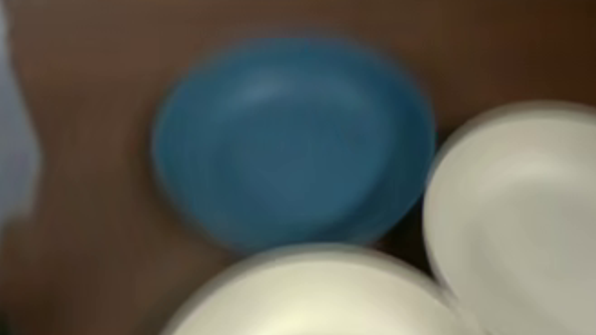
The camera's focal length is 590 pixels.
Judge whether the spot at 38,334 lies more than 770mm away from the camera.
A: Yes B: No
B
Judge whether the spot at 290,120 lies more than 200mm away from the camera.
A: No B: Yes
B
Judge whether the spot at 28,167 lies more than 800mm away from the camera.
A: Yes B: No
B
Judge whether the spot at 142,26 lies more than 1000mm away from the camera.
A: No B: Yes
A
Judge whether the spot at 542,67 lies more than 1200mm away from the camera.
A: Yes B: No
B
